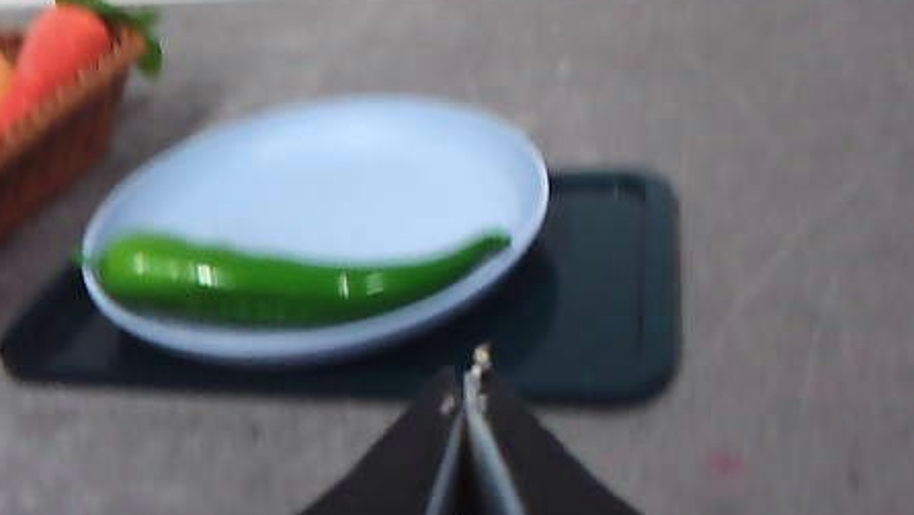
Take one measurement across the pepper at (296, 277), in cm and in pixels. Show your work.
Real size ≈ 13.8 cm
Endpoints: (99, 279), (460, 277)
Apparent size = √((460 - 99)² + (279 - 277)²) = 361 px
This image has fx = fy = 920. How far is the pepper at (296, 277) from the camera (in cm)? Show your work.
Depth = focal length · real size / apparent size = 920 · 13.8 / 361 = 35.2 cm
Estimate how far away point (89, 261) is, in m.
0.369
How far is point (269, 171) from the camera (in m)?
0.471
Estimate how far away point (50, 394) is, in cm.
35.5
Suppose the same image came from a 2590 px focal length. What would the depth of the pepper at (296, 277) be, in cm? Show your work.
Depth = focal length · real size / apparent size = 2590 · 13.8 / 361 = 99.0 cm
